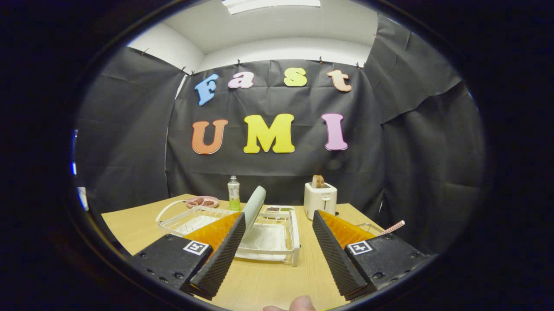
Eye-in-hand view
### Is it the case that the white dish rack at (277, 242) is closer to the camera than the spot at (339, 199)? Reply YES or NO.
YES

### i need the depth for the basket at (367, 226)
The distance from the camera to the basket at (367, 226) comes out to 0.384 m.

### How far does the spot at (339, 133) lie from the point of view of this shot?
The estimated depth of the spot at (339, 133) from the camera is 0.896 m.

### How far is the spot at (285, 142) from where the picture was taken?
From the viewpoint of this photo, the spot at (285, 142) is 0.907 m away.

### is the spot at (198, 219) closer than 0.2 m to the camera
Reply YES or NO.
NO

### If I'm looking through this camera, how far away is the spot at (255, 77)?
From the lens, the spot at (255, 77) is about 0.942 m away.

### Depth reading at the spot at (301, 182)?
The camera sees the spot at (301, 182) at a depth of 0.886 m.

